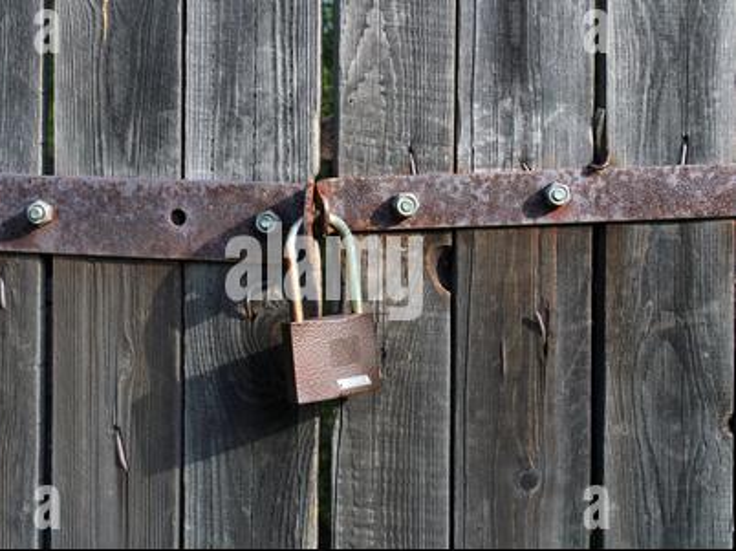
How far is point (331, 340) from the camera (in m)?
1.416
